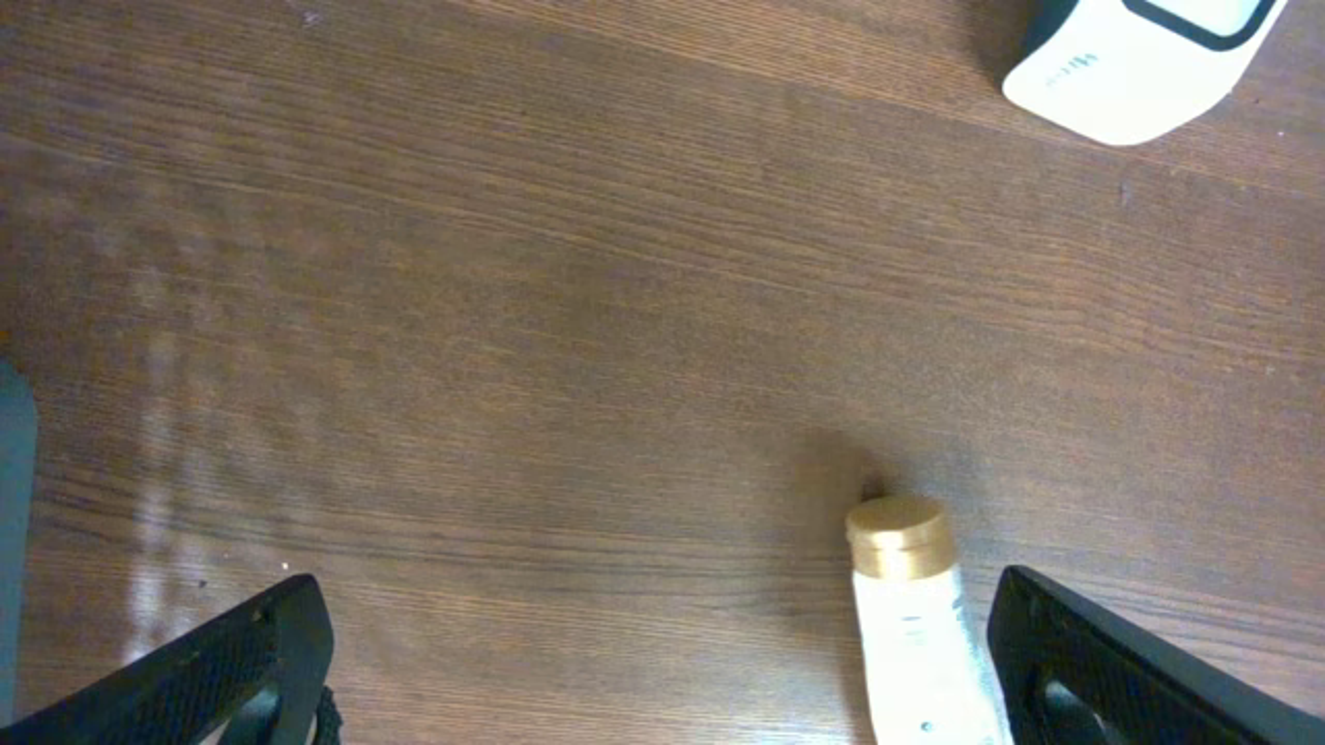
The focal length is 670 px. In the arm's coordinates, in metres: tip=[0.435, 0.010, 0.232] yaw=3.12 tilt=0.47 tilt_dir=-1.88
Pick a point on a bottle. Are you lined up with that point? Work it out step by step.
Bottle: at (936, 696)
Where the gripper would land: (590, 439)
Error right in the picture ~ 0.177 m
Error up in the picture ~ -0.132 m
Picture right, in the arm's axes = (cos(yaw), sin(yaw)) = (cos(3.12), sin(3.12)) = (-1.000, 0.022)
Picture up, in the arm's axes = (-sin(yaw), cos(yaw)) = (-0.022, -1.000)
Move = error right * picture right + error up * picture up = 0.177 * (-1.000, 0.022) + (-0.132) * (-0.022, -1.000) = (-0.174, 0.136) m
Goal = tip + move = (0.435, 0.010) + (-0.174, 0.136) = (0.261, 0.146) m
Distance to move = sqrt((-0.174)**2 + 0.136**2) = 0.221 m
Lined up (within 0.02 m)? 0.221 >= 0.02, so no
